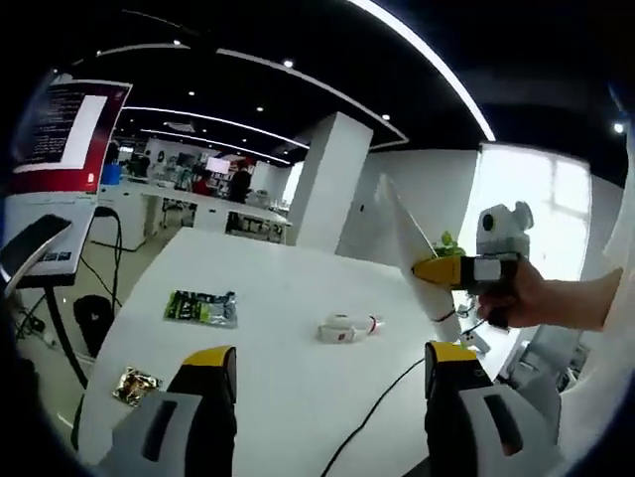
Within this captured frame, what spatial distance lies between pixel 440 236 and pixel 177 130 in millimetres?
7048

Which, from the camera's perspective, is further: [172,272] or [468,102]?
[468,102]

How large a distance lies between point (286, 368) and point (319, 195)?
275.8 cm

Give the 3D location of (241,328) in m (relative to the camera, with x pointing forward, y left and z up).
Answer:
(0.379, 0.174, -0.155)

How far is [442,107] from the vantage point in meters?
1.955

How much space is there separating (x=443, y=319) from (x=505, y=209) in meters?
0.164

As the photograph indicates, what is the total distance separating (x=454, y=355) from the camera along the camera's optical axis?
3.14 inches

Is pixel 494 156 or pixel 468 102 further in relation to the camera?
pixel 494 156

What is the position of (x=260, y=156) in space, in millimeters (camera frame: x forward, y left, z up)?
(5339, 1918, 2714)

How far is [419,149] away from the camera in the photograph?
291.7cm

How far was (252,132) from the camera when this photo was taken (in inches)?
189.48

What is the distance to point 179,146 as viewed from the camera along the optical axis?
444.0 centimetres

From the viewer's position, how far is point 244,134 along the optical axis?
4961mm

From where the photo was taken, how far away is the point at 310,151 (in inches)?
121.81

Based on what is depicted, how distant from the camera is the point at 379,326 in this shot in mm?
534

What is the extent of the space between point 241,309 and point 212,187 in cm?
488.9

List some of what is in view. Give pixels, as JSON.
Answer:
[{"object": "small crinkled pack", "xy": [135, 385]}, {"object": "dark cord", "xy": [372, 411]}]
